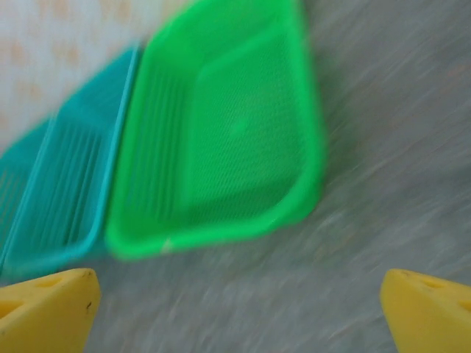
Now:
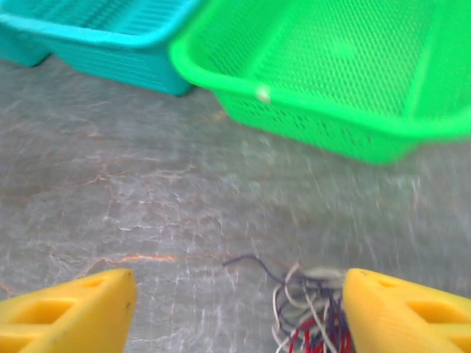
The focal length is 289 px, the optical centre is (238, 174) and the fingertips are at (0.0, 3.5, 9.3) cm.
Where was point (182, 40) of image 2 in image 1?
[112, 222]
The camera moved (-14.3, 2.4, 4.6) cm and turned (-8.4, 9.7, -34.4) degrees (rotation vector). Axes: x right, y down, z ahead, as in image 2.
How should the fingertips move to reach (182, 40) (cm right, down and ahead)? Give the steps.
Match in image 1: (112, 222)
Lens distortion: small
Without the rotation = (112, 222) rotated by (8.4, -9.7, 34.4) degrees = (57, 81)
Disparity in x = 57 - 182 = -125 px
Pixels from centre = 57 - 238 = -181 px
Depth = (focal length × move right - pixels from centre × move ahead) / disparity = (289 × (-14.3) - (-181) × 4.6) / (-125) = (-4132.7 - (-832.6)) / (-125) = -3300.1 / (-125) = 26.4 cm
Right of the camera ≈ -5.2 cm
Down from the camera ≈ -12.4 cm
Offset = (right, down, depth) - fingertips = (-5.2, -12.4, 26.4) - (0.0, 3.5, 9.3) = (-5.2, -15.9, 17.1) cm
Would the fingertips close on that exact spot? no
